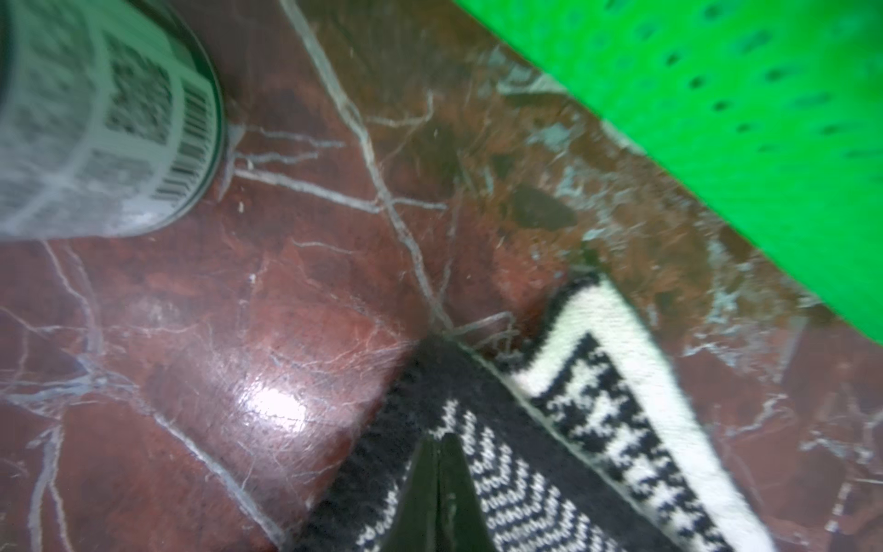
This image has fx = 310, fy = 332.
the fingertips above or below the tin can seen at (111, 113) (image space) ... below
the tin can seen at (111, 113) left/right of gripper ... left
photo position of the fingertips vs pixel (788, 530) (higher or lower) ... higher
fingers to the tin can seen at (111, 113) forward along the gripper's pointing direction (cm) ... 0.8
